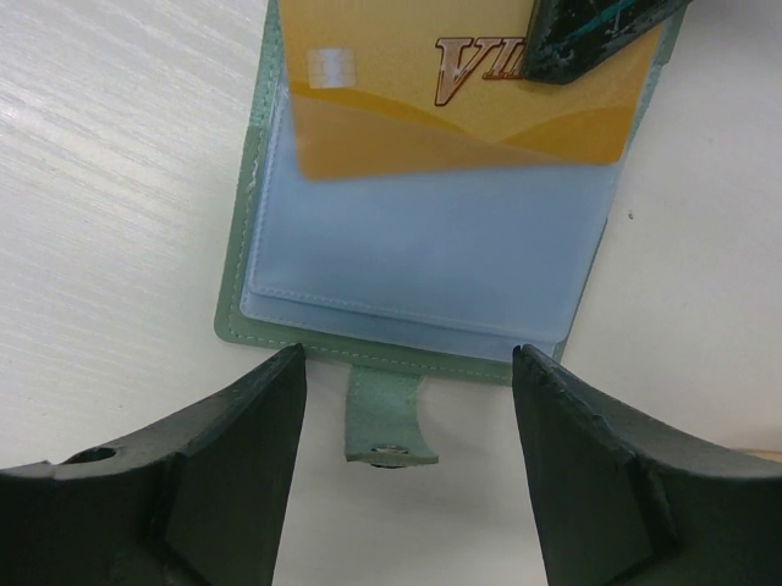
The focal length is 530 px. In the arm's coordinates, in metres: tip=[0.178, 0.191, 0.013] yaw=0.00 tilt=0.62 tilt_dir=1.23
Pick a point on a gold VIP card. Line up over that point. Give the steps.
Gold VIP card: at (413, 98)
Spot straight below the gripper: (405, 350)
Offset right in the picture ≈ 0.002 m
Offset up in the picture ≈ 0.068 m
Picture right, in the arm's axes = (cos(yaw), sin(yaw)) = (cos(0.00), sin(0.00)) = (1.000, 0.000)
Picture up, in the arm's axes = (-sin(yaw), cos(yaw)) = (0.000, 1.000)
Move = offset right · picture right + offset up · picture up = 0.002 · (1.000, 0.000) + 0.068 · (0.000, 1.000) = (0.002, 0.068) m
Goal = tip + move = (0.178, 0.191) + (0.002, 0.068) = (0.180, 0.259) m
Distance to move = √(0.002² + 0.068²) = 0.068 m
Lined up before the move (within 0.02 m)? 0.068 ≥ 0.02, so no
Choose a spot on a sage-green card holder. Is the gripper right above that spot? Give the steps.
Sage-green card holder: at (409, 274)
Spot straight below the gripper: (405, 350)
Offset right in the picture ≈ 0.002 m
Offset up in the picture ≈ 0.023 m
Picture right, in the arm's axes = (cos(yaw), sin(yaw)) = (cos(0.00), sin(0.00)) = (1.000, 0.000)
Picture up, in the arm's axes = (-sin(yaw), cos(yaw)) = (0.000, 1.000)
Move = offset right · picture right + offset up · picture up = 0.002 · (1.000, 0.000) + 0.023 · (0.000, 1.000) = (0.002, 0.023) m
Goal = tip + move = (0.178, 0.191) + (0.002, 0.023) = (0.180, 0.214) m
Distance to move = √(0.002² + 0.023²) = 0.023 m
Lined up (within 0.02 m)? 0.023 ≥ 0.02, so no
